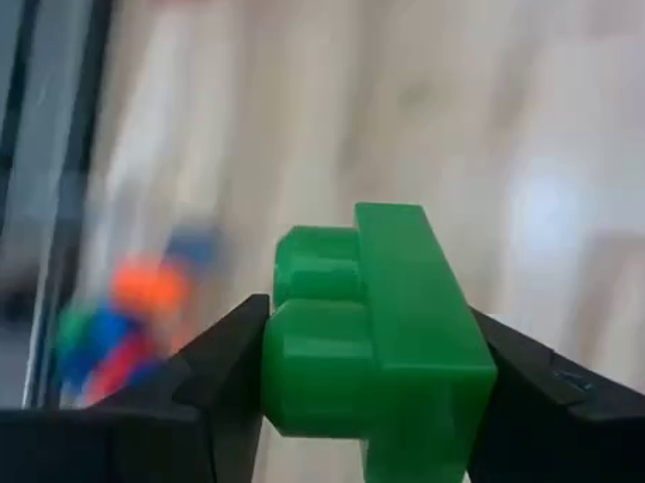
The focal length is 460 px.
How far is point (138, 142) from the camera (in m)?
0.408
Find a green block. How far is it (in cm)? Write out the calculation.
Pixel: (378, 334)
Opposite edges: (264, 340), (486, 345)
Span in pixels = √((486 − 264)² + (345 − 340)²) = 222 px
Physical span ≈ 3.8 cm
Depth = focal length × physical span / span in pixels = 460 × 3.8 / 222 = 7.9 cm
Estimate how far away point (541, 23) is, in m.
0.321
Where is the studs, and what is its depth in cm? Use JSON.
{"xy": [314, 264], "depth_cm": 9.7}
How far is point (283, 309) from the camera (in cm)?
8.4
